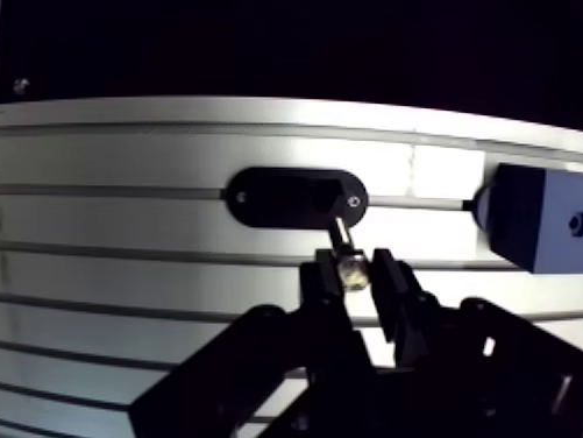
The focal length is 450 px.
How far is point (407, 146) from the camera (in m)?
0.33
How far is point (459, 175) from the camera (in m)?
0.33
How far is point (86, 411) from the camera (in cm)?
37.2
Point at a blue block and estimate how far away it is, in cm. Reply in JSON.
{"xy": [546, 218], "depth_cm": 26.7}
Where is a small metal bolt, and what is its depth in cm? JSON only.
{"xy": [346, 247], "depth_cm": 18.5}
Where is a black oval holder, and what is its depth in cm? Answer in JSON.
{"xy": [290, 196], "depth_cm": 31.8}
